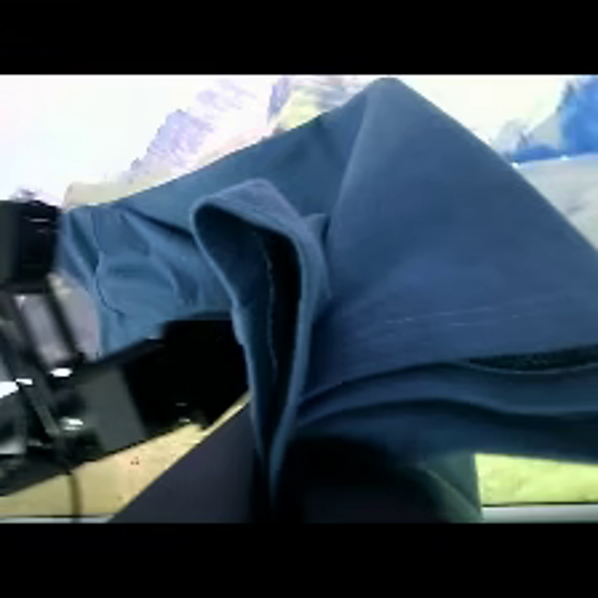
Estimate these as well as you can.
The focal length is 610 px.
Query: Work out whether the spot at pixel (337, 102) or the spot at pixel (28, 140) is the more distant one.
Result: The spot at pixel (28, 140)
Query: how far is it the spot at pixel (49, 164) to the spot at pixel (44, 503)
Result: Approximately 43.3 centimetres
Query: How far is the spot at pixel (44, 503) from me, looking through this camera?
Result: Approximately 78.9 centimetres
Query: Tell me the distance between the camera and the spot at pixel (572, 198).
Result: Approximately 37.3 centimetres
